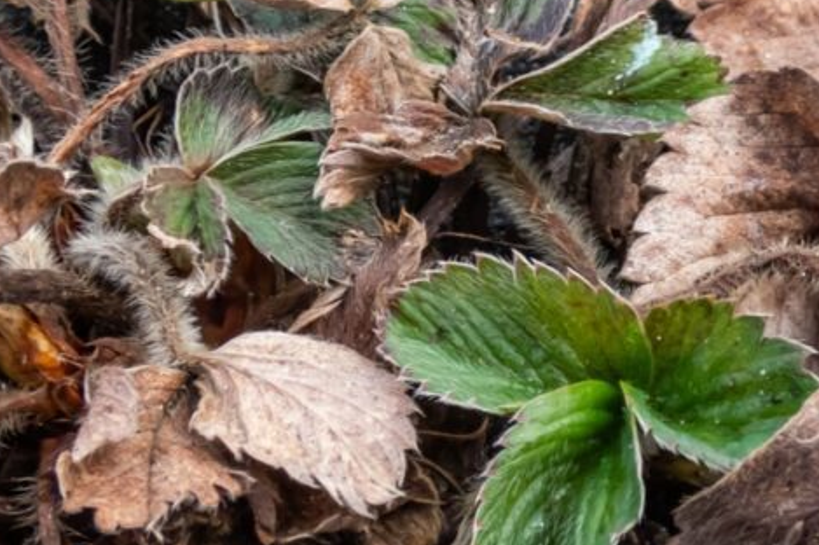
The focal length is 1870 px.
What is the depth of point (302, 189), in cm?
30.9
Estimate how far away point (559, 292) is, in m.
0.290
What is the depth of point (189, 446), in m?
0.279
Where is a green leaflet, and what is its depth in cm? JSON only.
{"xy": [512, 334], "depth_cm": 29.6}
